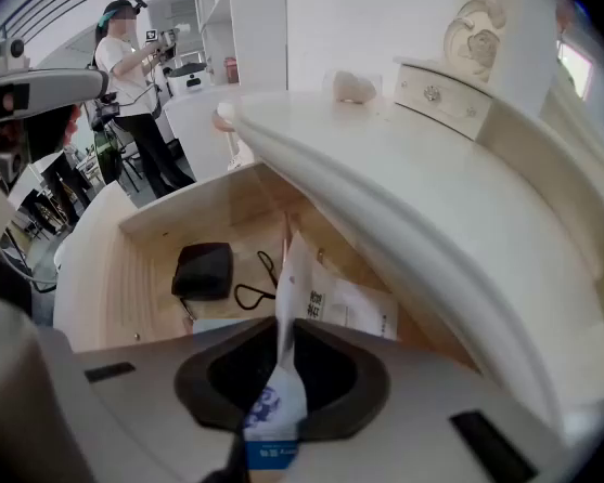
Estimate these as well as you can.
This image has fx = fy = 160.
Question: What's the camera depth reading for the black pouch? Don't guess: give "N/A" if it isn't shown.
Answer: It's roughly 16.3 cm from the lens.

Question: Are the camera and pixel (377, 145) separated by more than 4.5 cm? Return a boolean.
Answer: True

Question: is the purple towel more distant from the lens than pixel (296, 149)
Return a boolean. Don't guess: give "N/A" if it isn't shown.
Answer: N/A

